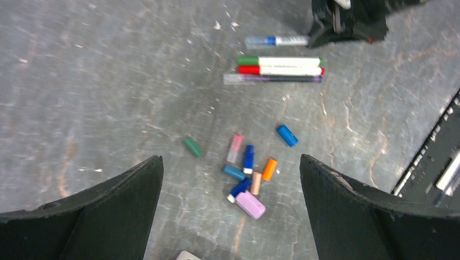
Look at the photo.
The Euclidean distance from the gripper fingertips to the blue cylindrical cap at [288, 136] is 19.4 cm.
